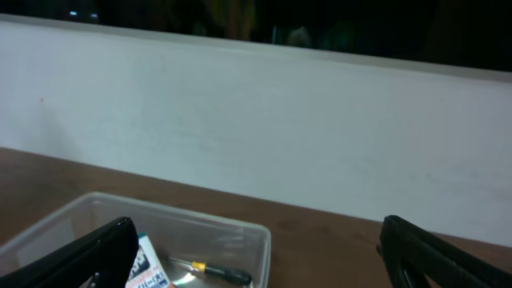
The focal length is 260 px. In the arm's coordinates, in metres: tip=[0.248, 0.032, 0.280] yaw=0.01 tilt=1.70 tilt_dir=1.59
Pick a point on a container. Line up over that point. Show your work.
Container: at (193, 236)
Spot straight below the gripper: below the image
Gap right in the image ≈ -0.082 m
Gap up in the image ≈ 0.284 m
Image right, in the arm's axes = (cos(yaw), sin(yaw)) = (cos(0.01), sin(0.01)) = (1.000, 0.010)
Image up, in the arm's axes = (-sin(yaw), cos(yaw)) = (-0.010, 1.000)
Move = gap right · image right + gap up · image up = -0.082 · (1.000, 0.010) + 0.284 · (-0.010, 1.000) = (-0.085, 0.283) m
New position = tip + move = (0.248, 0.032) + (-0.085, 0.283) = (0.163, 0.315) m
Distance to move = √((-0.085)² + 0.283²) = 0.295 m
Lined up to begin with (within 0.02 m)? 0.295 ≥ 0.02, so no
